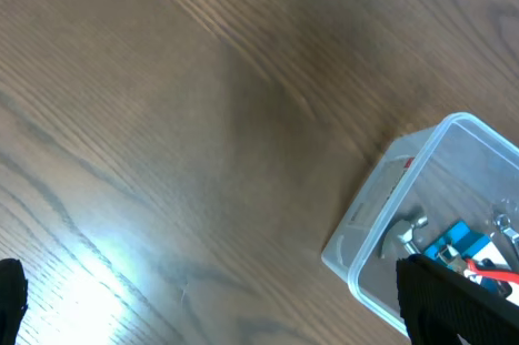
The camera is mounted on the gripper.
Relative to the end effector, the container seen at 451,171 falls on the right.
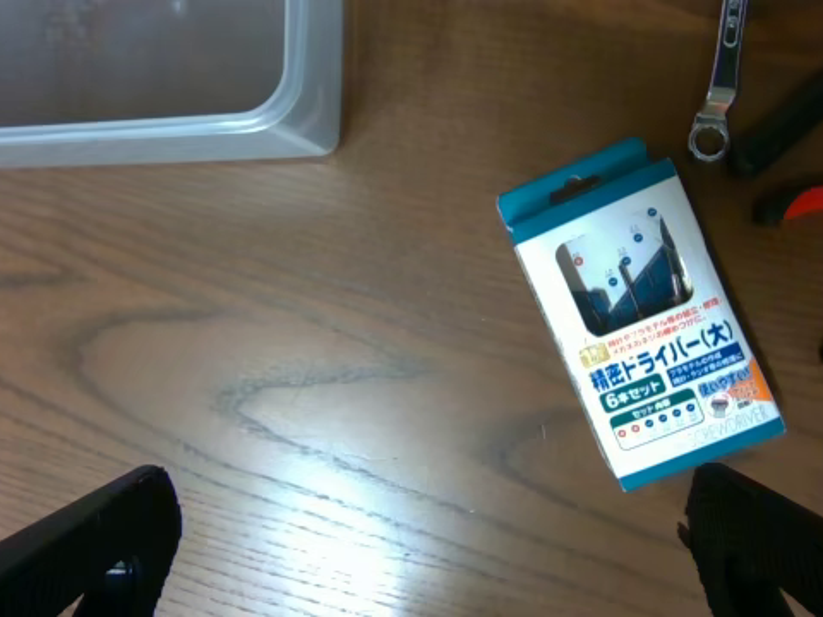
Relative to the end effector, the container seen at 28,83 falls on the left.
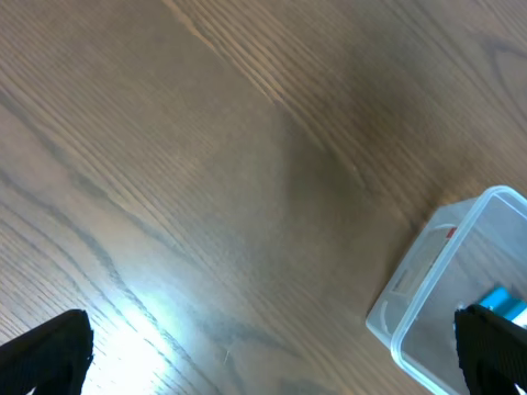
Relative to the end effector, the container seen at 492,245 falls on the right.
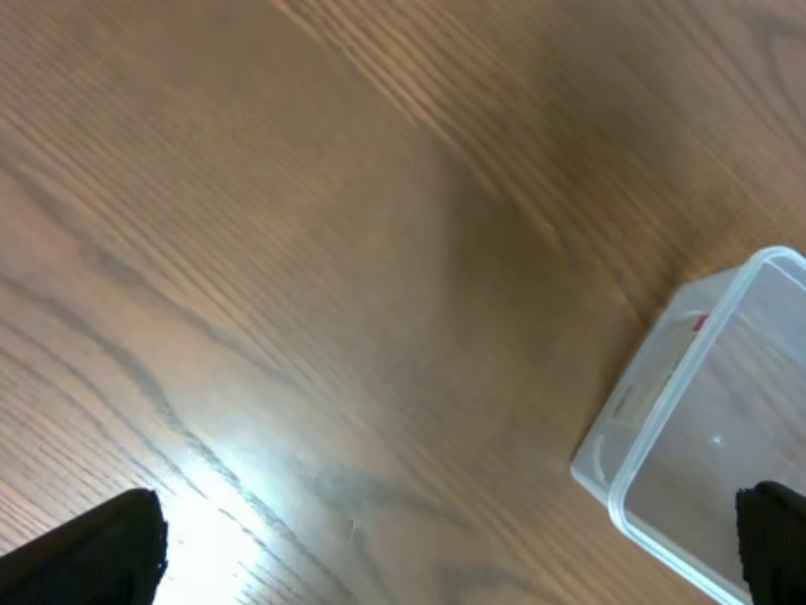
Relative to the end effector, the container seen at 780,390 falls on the right.
